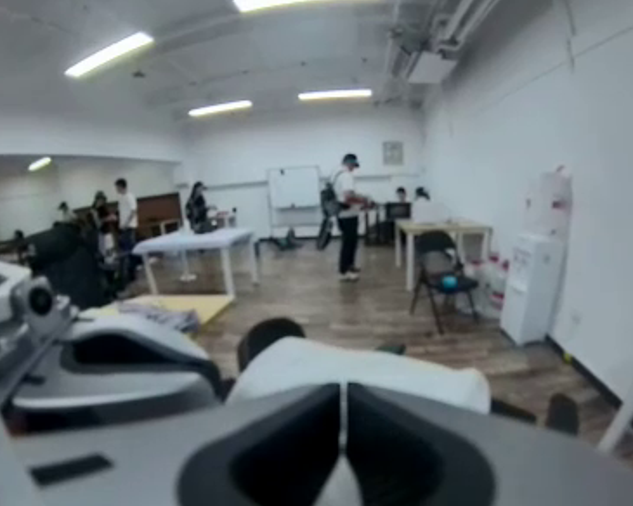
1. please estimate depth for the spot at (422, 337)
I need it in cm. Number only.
199.5
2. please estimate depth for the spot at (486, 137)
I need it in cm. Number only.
247.8
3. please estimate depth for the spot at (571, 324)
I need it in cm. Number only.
131.9
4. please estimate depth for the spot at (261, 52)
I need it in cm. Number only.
353.0
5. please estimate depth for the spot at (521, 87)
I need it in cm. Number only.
168.9
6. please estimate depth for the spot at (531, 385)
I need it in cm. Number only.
124.7
